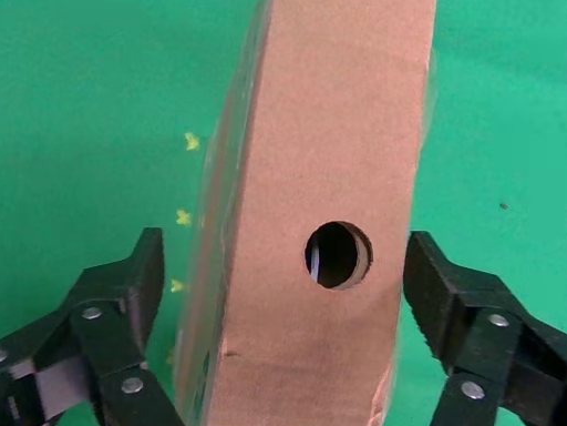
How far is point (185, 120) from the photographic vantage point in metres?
0.37

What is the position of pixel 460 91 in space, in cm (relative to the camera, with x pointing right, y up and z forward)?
(15.2, 10.5, 42.8)

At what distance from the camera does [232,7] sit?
38.5 centimetres

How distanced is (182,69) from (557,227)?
34.5 centimetres

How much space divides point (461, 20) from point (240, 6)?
0.20 meters

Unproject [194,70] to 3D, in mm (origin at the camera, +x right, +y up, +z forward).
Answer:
(-69, 110, 373)

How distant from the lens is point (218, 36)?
380 mm

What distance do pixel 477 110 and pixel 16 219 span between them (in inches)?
15.10

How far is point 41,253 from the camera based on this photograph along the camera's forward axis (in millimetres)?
341

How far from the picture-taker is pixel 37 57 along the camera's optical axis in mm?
357

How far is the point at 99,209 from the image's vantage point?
349 millimetres

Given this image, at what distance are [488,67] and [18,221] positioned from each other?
40.7 centimetres

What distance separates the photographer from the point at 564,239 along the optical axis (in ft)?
1.42

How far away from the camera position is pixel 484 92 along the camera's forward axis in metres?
0.43

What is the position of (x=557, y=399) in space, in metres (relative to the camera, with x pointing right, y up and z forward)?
(0.058, -0.040, 0.104)

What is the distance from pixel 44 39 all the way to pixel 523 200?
410 mm

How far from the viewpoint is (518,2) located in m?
0.45

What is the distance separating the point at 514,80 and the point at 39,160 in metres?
0.40
